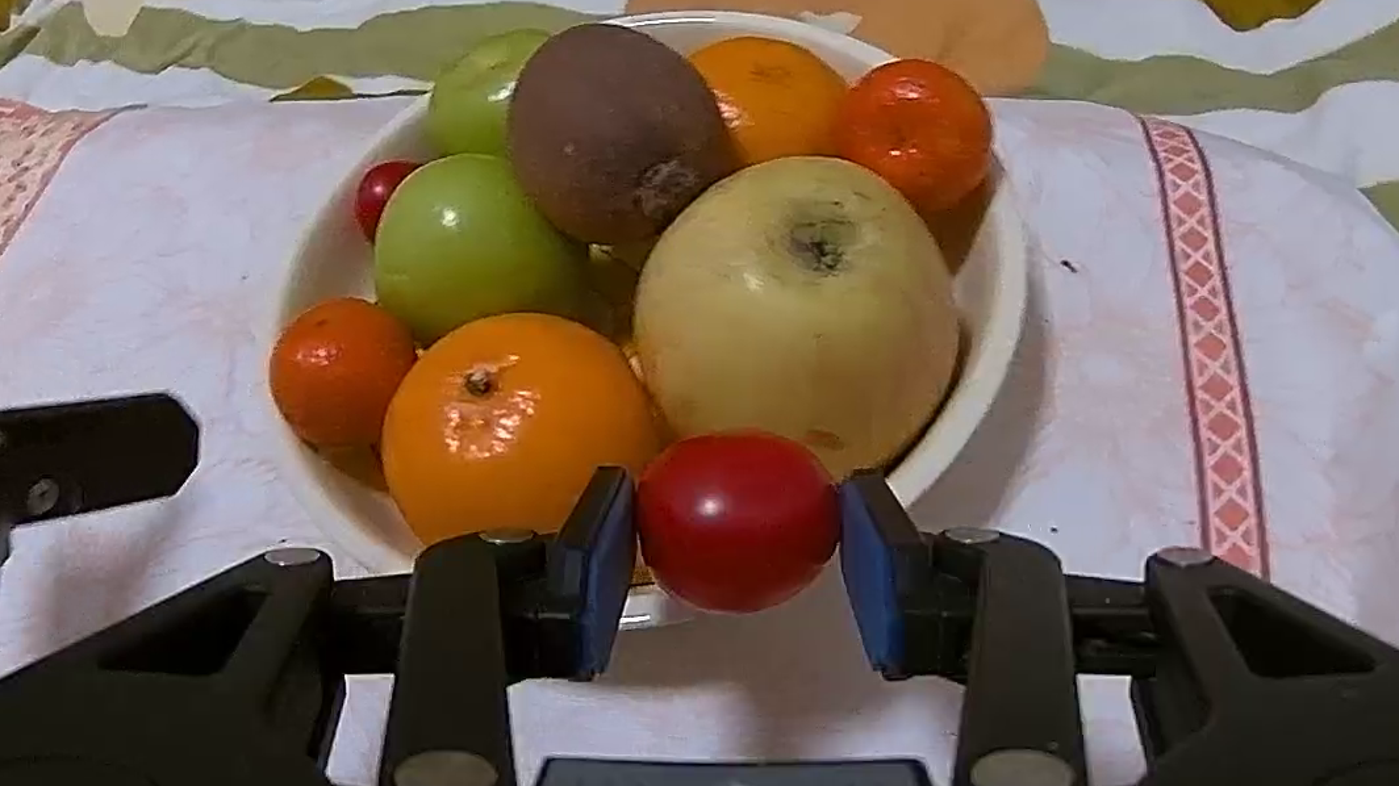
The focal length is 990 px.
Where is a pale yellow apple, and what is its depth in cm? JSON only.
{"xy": [792, 302], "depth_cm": 19.1}
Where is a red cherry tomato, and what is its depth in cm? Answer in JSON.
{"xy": [733, 510], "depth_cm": 13.4}
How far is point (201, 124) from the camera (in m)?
0.38
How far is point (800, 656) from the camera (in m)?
0.20
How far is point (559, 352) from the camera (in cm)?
20.1
